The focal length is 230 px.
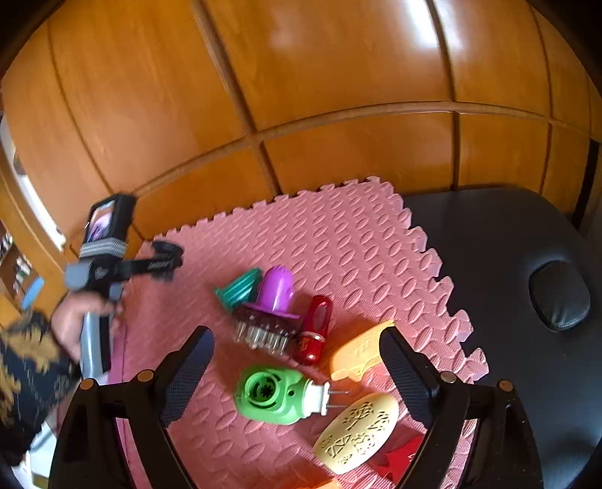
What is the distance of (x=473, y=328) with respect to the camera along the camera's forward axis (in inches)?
6.85

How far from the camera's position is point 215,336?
0.26 m

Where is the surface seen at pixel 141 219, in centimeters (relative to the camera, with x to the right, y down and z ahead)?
(-38.7, -10.7, 47.9)

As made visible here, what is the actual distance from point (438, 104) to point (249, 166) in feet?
1.27

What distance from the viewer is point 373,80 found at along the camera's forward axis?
0.929ft

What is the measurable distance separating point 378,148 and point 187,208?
0.41m

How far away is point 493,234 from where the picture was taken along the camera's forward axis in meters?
0.27

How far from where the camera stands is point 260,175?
0.42 meters

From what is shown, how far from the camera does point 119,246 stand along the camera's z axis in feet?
0.65

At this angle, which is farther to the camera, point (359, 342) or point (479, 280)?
point (479, 280)

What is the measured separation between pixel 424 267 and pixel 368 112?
0.28m

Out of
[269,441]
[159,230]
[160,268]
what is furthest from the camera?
[159,230]

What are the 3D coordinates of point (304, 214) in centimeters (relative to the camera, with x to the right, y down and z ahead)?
(1.5, -8.0, 38.0)

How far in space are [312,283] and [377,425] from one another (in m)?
0.18

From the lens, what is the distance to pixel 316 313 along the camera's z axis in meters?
0.22

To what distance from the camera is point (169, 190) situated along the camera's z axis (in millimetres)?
430

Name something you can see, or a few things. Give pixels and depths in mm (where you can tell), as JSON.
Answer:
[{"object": "red lipstick-shaped case", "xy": [314, 331], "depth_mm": 203}, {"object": "dark desk", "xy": [508, 245]}, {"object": "yellow-orange clip", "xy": [358, 354], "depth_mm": 174}]
